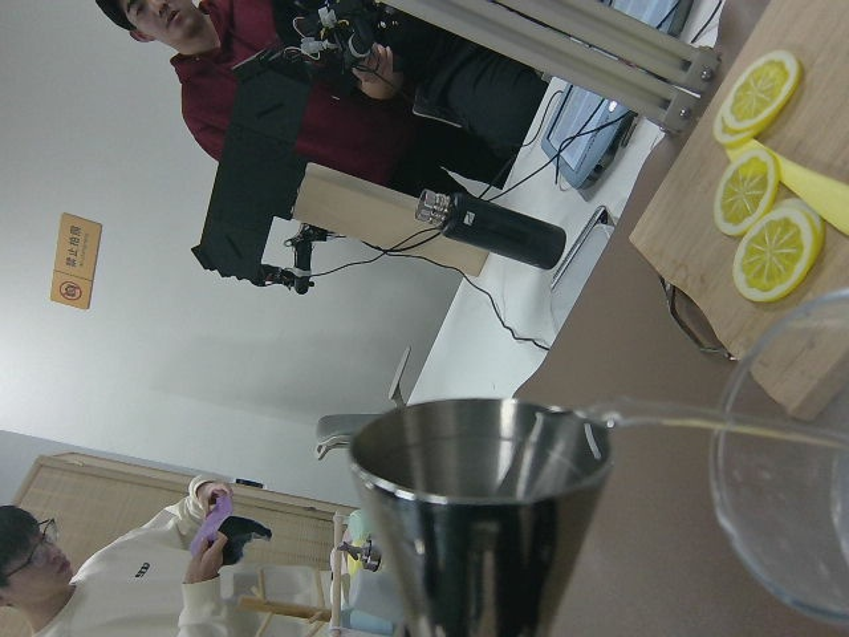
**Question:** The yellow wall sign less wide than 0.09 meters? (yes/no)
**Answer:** no

